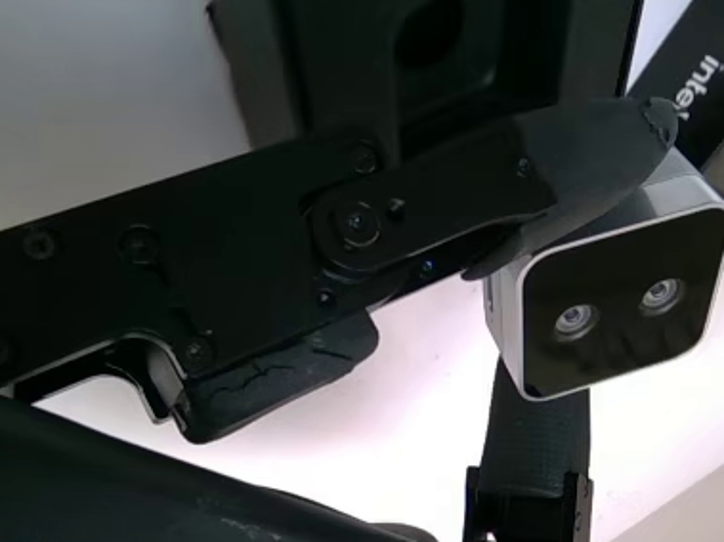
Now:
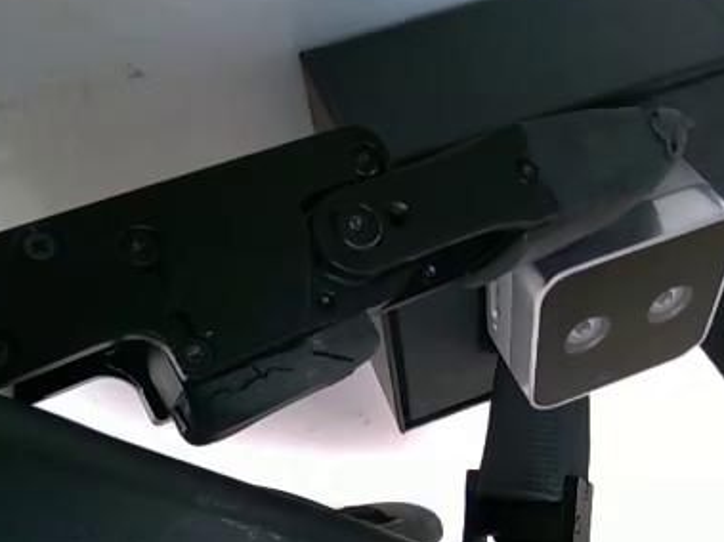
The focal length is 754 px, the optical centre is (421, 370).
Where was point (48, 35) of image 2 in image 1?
out of view
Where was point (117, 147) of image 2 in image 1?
out of view
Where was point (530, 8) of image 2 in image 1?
out of view
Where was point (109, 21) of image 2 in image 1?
out of view
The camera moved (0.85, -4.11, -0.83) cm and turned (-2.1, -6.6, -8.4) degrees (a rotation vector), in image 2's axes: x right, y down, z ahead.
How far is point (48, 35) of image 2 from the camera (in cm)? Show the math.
In image 1: out of view, so can't triangulate
Depth by eye ≈ 12.0 cm
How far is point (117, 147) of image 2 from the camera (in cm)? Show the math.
In image 1: out of view, so can't triangulate
Depth by eye ≈ 14.0 cm
